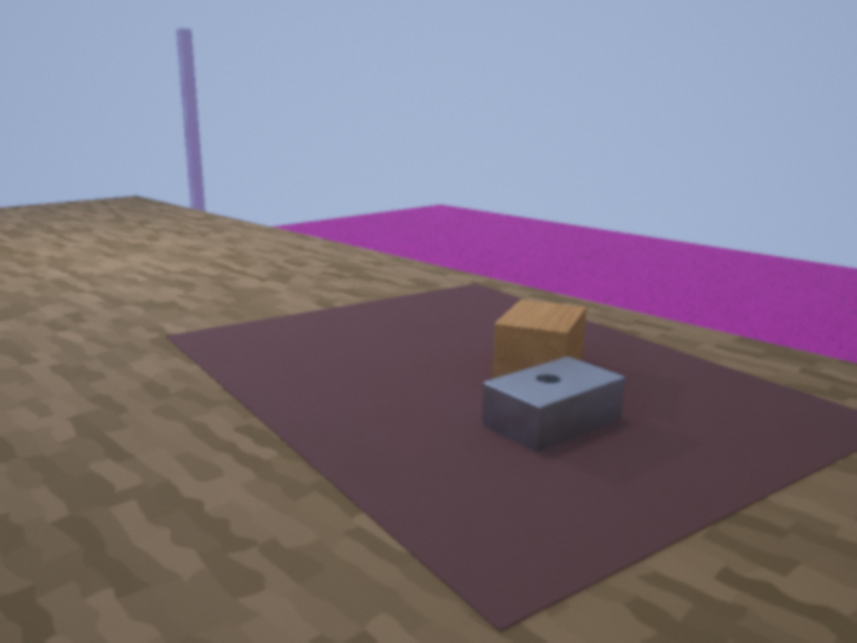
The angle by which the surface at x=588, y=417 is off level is 90°.
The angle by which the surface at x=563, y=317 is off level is 0°.
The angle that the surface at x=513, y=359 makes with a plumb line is 0°.
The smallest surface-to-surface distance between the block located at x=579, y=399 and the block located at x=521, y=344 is 0.6 cm.
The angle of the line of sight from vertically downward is 73°.
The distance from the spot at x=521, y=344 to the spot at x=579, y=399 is 7.5 cm.
